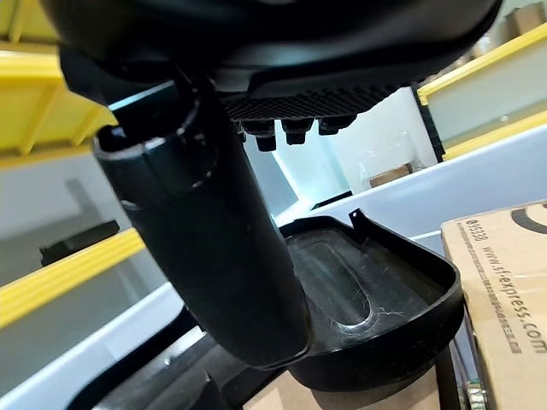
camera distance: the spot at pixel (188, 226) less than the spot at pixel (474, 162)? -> yes
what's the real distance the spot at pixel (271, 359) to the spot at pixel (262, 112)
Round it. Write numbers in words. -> eight centimetres
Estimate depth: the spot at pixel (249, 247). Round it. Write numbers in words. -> seven centimetres
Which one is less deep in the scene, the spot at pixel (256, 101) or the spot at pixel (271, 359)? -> the spot at pixel (256, 101)
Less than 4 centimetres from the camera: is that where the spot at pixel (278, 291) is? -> no
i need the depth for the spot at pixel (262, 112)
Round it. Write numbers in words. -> seven centimetres
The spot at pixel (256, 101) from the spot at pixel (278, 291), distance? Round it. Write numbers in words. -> five centimetres
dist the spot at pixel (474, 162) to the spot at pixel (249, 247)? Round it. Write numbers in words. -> thirty-five centimetres
